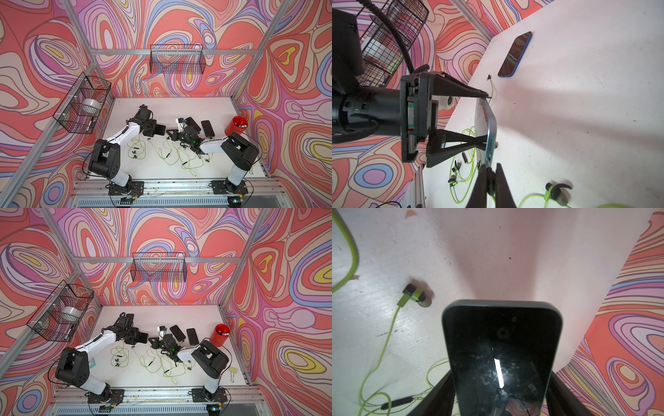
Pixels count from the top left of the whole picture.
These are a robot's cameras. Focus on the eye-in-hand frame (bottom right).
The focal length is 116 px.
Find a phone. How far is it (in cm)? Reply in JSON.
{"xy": [500, 344], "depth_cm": 7.5}
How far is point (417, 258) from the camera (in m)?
0.098
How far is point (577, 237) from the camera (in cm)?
17.0
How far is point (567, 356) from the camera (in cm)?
59.1
